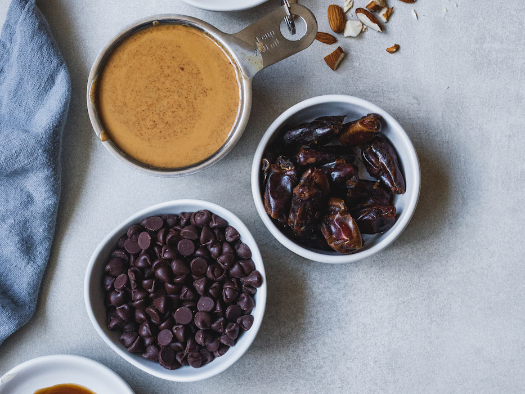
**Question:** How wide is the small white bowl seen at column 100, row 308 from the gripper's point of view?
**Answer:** 10.5 cm

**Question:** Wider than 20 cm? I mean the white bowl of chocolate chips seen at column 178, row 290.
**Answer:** nope

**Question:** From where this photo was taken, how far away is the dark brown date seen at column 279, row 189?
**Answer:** 42.1 cm

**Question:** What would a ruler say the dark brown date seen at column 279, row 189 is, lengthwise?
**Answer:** 3.6 cm

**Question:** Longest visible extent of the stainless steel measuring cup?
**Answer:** 14.4 cm

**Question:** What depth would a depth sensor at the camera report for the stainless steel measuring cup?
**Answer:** 43.2 cm

